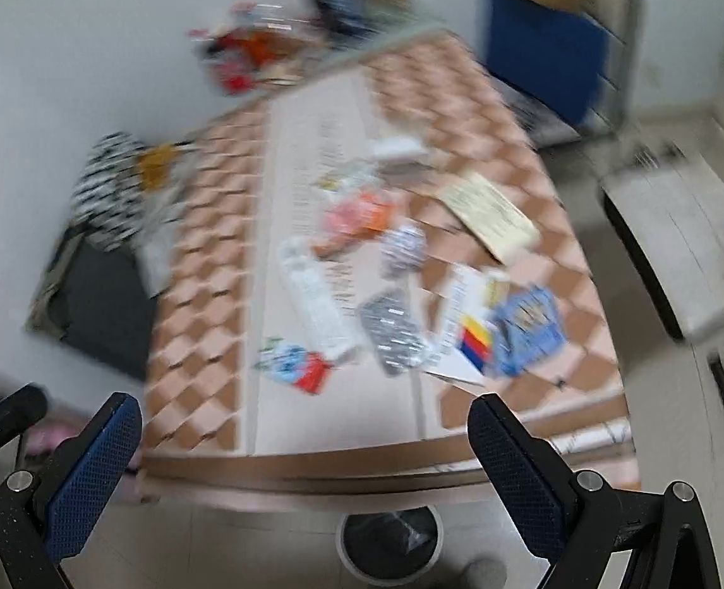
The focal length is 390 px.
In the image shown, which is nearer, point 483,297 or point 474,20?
point 483,297

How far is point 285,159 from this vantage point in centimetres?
69.8

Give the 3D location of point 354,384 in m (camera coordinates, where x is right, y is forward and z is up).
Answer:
(-0.008, 0.456, -0.107)

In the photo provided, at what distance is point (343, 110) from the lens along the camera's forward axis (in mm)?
715

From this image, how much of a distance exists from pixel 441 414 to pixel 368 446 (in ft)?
0.29

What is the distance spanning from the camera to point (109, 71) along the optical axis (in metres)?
0.87

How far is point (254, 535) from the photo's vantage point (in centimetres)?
104.2

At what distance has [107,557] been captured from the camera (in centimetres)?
109.6

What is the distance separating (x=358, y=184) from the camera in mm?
591

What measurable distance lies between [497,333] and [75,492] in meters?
0.42

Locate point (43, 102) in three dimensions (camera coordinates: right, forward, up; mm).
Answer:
(-1054, 871, 653)

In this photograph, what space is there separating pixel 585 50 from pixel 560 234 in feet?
1.96

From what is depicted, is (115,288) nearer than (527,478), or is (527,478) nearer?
(527,478)

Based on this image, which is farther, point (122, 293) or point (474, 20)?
point (122, 293)

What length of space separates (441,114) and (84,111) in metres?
1.16

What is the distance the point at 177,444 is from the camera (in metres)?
0.48

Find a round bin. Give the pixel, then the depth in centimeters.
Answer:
(390, 541), 88.1 centimeters

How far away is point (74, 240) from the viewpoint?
36.60 inches
